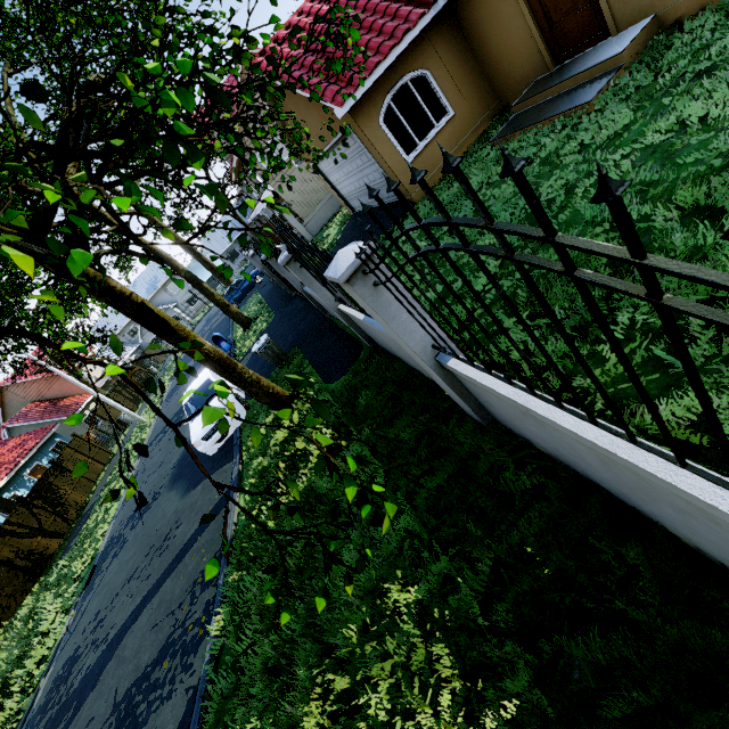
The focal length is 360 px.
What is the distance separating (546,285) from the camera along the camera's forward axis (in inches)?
186

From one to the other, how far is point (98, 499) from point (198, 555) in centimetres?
1456

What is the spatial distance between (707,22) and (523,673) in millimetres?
9748

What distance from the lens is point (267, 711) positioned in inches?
151

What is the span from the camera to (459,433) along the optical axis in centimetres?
452

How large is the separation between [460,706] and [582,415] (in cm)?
242

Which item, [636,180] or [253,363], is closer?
[636,180]

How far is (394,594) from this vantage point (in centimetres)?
357

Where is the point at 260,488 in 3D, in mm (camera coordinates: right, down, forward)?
(-1995, 2365, 6977)

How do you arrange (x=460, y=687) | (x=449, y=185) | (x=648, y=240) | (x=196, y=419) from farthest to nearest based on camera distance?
(x=196, y=419)
(x=449, y=185)
(x=648, y=240)
(x=460, y=687)

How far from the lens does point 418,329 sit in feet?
11.7

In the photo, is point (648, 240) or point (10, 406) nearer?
point (648, 240)

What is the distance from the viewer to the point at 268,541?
5691mm

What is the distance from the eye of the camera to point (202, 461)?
10.9 meters

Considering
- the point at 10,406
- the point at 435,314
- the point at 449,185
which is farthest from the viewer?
the point at 10,406

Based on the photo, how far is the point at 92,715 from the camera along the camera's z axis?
6.30 m

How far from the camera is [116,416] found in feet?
92.9

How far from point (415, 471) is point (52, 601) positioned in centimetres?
1450

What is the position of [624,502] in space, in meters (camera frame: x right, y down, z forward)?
(2.05, 1.09, 2.87)

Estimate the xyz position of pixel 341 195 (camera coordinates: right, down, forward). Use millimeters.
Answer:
(-986, -7142, 15391)

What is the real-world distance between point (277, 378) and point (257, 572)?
18.9 ft

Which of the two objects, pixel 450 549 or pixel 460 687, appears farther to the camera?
pixel 450 549

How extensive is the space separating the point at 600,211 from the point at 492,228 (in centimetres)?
533
